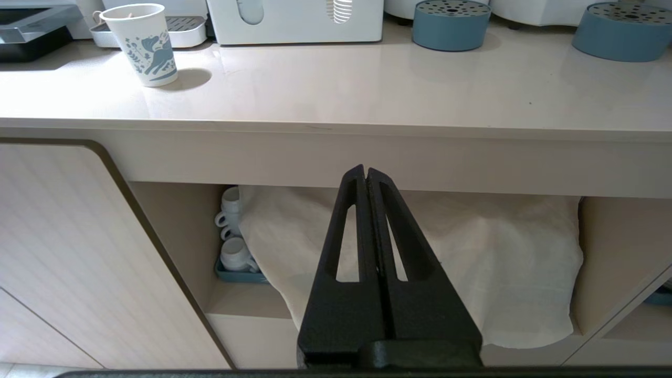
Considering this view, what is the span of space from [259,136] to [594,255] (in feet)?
2.22

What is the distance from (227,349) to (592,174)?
2.818 ft

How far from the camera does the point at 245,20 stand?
54.9 centimetres

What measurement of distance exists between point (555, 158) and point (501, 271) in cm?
34.0

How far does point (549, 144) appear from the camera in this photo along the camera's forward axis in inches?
15.21

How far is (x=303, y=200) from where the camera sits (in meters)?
0.72

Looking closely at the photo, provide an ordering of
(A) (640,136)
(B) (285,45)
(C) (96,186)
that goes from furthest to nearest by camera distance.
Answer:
(B) (285,45)
(C) (96,186)
(A) (640,136)

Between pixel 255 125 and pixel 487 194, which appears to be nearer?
pixel 255 125

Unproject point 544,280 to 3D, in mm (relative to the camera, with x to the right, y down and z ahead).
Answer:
(419, 181, 686)

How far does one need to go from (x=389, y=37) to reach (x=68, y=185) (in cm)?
55.2

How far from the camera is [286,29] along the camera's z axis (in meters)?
0.56

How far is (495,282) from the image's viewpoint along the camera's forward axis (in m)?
0.67

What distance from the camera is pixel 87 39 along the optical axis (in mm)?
625

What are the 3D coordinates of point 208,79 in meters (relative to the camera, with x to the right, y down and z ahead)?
(-0.183, -0.159, 0.483)

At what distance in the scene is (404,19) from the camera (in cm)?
64.4

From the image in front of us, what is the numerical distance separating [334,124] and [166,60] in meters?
0.26

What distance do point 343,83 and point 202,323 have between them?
0.60 meters

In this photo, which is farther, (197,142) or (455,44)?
(455,44)

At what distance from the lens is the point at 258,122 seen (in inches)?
15.49

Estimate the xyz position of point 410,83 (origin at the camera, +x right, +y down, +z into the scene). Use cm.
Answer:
(9.8, -14.6, 46.0)

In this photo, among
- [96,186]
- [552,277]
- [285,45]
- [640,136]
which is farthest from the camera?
[552,277]

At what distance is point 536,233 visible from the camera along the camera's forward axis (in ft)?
2.17

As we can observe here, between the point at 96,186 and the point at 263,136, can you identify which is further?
the point at 96,186
